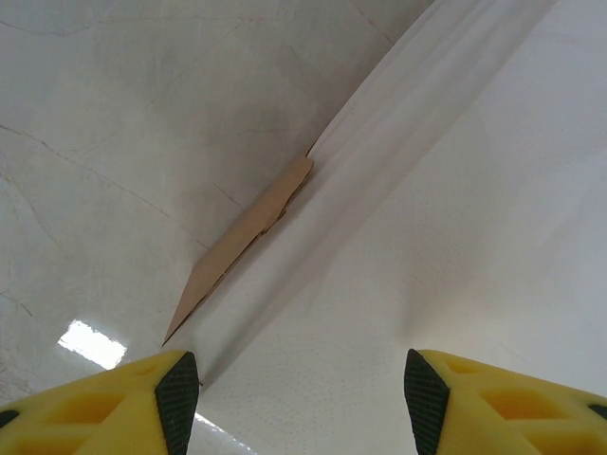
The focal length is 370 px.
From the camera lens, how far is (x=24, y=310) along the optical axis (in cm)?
14.5

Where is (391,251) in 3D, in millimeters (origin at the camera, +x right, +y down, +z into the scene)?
(22, 6, 89)

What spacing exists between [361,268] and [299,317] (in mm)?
19

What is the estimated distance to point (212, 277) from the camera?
0.10 metres

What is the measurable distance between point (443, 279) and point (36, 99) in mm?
144

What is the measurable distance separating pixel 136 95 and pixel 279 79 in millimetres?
52

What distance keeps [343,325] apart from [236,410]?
1.41 inches

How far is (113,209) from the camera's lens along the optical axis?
0.14m

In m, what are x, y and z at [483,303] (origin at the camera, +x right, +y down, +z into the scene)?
(0.049, 0.020, 0.097)

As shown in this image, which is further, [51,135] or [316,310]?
[51,135]

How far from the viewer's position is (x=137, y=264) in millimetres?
146

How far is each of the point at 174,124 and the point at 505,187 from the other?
0.360 ft

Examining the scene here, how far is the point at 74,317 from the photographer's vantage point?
148 millimetres

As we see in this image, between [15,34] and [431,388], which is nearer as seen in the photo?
[431,388]

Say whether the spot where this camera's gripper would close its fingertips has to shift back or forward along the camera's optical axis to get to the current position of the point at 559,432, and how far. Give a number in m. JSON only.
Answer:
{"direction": "back", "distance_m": 0.037}

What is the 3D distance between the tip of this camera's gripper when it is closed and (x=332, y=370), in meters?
0.009

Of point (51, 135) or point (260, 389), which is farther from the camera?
point (51, 135)

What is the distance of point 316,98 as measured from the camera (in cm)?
14.0

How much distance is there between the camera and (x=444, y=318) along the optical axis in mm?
97

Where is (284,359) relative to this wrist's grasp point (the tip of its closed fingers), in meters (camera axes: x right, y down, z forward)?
(-0.004, -0.002, 0.000)

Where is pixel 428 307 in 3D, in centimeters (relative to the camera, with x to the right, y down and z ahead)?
(3.3, 2.0, 9.5)

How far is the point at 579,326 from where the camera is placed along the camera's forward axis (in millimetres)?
103

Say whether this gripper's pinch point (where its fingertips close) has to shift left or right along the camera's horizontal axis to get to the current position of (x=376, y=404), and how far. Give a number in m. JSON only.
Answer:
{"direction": "right", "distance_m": 0.020}

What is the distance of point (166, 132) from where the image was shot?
0.14m

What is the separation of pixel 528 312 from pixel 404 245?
4.3cm
